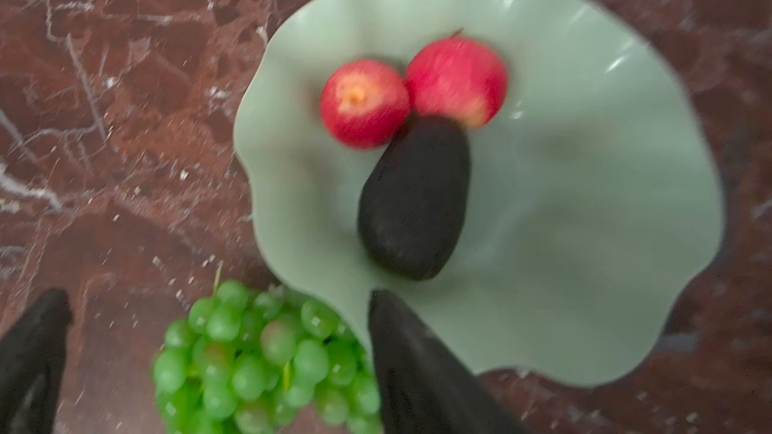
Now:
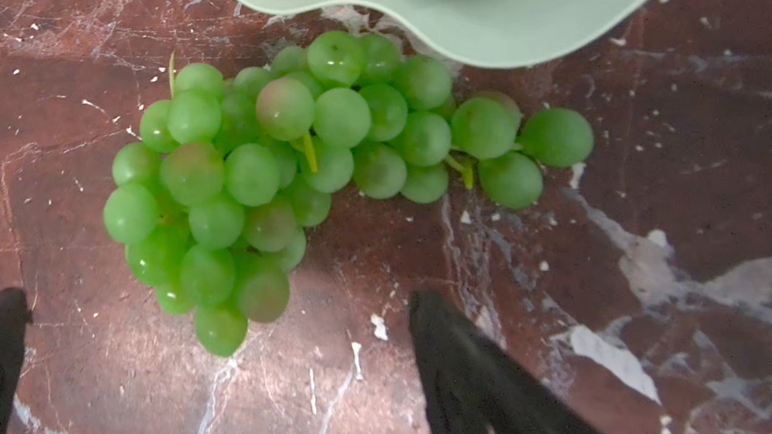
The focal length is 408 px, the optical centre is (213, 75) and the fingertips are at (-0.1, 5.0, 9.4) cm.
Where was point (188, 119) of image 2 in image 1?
[220, 327]
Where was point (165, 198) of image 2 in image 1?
[191, 367]
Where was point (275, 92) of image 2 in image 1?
[273, 331]
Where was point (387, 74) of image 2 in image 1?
[350, 338]
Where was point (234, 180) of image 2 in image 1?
[237, 378]
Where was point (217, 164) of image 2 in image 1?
[229, 362]
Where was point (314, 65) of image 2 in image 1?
[303, 318]
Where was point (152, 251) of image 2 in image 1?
[175, 402]
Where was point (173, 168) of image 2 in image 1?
[204, 356]
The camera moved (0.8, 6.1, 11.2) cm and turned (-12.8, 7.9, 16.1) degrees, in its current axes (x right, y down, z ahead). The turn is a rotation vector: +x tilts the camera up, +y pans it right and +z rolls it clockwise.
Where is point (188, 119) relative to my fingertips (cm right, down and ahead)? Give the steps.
Match in image 1: (220, 327)
Lens distortion: small, but non-square pixels can throw off triangulation
Estimated depth ≈ 13.1 cm
Right of the camera = (x - centre x) * depth / focal length = (188 - 213) * 13.1 / 408 = -0.8 cm
Down from the camera = (y - centre y) * depth / focal length = (119 - 75) * 13.1 / 408 = 1.4 cm
Offset = (right, down, depth) - fingertips = (-0.8, 1.4, 13.1) - (-0.1, 5.0, 9.4) = (-0.7, -3.6, 3.7) cm
Is that point where the fingertips would close? no
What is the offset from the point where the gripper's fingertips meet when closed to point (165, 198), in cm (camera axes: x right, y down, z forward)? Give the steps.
Match in image 1: (191, 367)
Lens distortion: small, but non-square pixels can throw off triangulation
Estimated depth ≈ 14.4 cm
Right of the camera ≈ -1.7 cm
Down from the camera ≈ 4.1 cm
Offset = (right, down, depth) - fingertips = (-1.7, 4.1, 14.4) - (-0.1, 5.0, 9.4) = (-1.6, -0.9, 5.0) cm
Is that point where the fingertips would close? no
